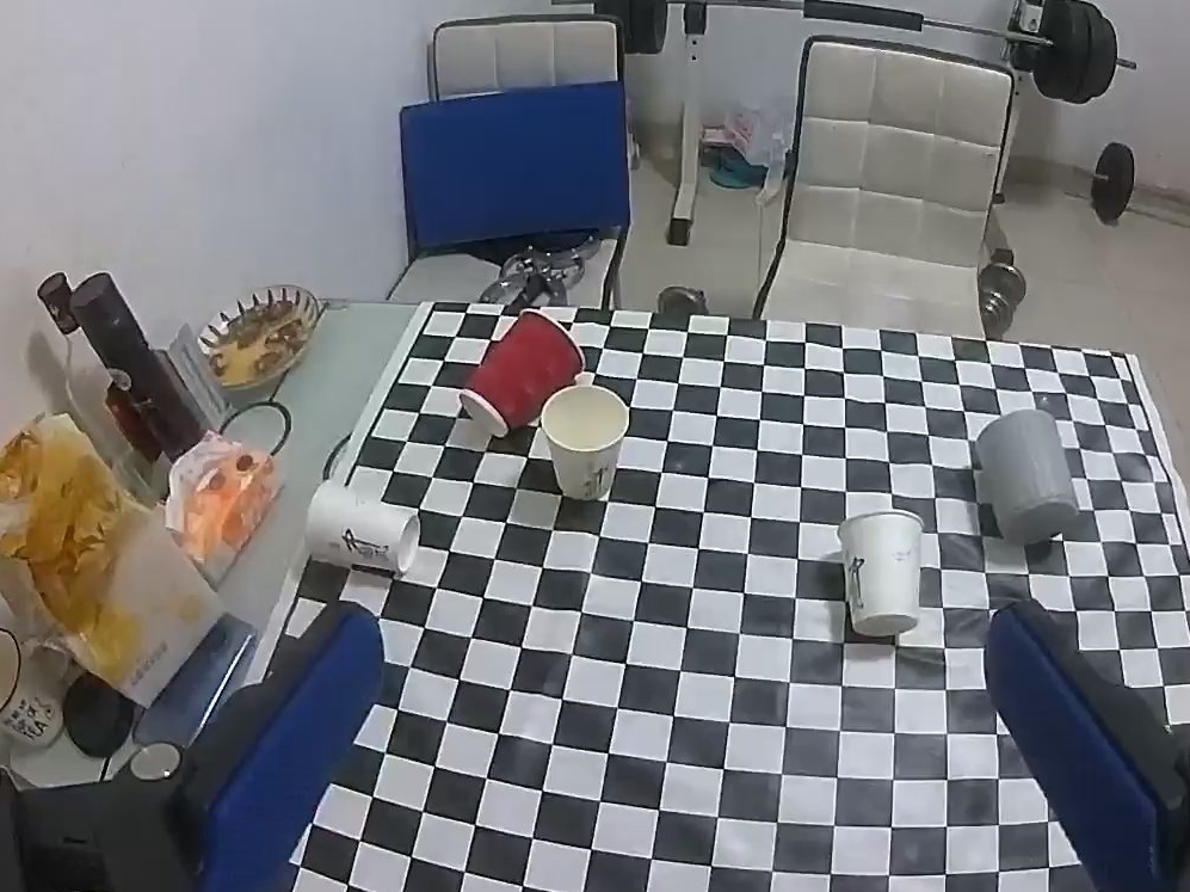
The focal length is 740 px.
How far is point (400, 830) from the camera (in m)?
0.474
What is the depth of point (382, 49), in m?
1.207
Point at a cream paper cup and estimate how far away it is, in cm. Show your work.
Position in the image: (584, 441)
Opposite edges: (563, 496), (593, 385)
Apparent size = √((593 - 563)² + (496 - 385)²) = 115 px
Real size ≈ 11.0 cm
Distance = focal length · real size / apparent size = 740 · 11.0 / 115 = 70.8 cm
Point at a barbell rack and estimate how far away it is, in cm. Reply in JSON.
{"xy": [865, 12], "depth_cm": 187.9}
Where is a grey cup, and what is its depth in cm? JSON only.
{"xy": [1025, 477], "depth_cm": 62.9}
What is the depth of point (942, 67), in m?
1.230
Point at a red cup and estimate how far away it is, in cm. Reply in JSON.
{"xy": [522, 369], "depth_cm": 72.7}
